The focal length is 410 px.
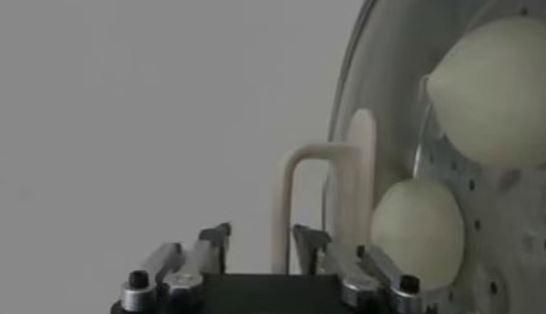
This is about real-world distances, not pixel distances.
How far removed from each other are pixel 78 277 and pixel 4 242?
0.10m

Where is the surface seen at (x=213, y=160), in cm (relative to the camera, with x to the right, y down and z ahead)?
(-7.7, 0.4, 52.4)

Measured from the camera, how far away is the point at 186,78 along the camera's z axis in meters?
0.50

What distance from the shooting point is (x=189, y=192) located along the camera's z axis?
0.52 metres

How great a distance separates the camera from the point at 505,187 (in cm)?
25.0

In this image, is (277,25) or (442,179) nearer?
(442,179)

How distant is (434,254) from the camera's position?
27.2 cm

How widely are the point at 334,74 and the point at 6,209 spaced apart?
17.46 inches

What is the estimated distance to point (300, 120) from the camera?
52.6 centimetres

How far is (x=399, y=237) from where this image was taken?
284mm

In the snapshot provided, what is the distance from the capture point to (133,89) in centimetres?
49.8

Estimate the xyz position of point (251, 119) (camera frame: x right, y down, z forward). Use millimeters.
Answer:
(-28, -48, 524)

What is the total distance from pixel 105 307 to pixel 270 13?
1.384 ft

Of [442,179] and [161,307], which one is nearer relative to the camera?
[161,307]

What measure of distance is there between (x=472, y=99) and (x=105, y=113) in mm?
427

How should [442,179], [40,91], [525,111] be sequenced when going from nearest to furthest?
[525,111]
[442,179]
[40,91]

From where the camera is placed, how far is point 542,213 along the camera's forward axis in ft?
0.74

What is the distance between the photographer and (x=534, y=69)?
19.4 cm

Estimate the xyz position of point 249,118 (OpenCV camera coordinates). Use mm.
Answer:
(-31, -50, 523)

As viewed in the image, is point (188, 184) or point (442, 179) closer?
point (442, 179)

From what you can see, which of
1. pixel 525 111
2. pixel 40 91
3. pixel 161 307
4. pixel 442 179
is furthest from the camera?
pixel 40 91

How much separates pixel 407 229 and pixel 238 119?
0.961ft

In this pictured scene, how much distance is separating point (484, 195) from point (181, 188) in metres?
0.36
